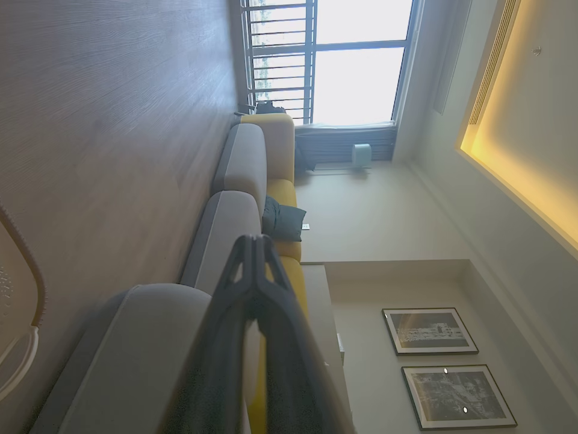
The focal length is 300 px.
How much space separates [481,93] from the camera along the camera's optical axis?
2794 millimetres

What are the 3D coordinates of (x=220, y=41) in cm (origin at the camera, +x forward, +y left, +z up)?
(234.3, 56.9, 144.9)

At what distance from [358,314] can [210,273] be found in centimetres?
160.0

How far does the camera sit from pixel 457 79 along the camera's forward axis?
302.1 centimetres

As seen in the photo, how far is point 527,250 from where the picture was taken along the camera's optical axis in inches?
92.08

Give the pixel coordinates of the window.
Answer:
(354, 79)

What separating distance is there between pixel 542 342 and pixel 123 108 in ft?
9.16

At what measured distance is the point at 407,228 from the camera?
9.705 feet

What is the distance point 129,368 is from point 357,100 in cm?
380.4

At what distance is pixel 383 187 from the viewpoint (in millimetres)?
3512

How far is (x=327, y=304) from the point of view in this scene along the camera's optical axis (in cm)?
216.8

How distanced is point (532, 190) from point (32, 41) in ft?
10.37

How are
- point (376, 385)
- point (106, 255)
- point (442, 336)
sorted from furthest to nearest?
point (442, 336) > point (376, 385) > point (106, 255)

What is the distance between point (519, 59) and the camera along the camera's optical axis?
8.320 feet

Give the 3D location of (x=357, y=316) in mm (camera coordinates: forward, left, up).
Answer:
(2476, -551, -804)

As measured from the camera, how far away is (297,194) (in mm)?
3301

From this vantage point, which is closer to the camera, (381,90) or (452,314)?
(452,314)

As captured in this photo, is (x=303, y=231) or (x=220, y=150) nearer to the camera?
(x=220, y=150)
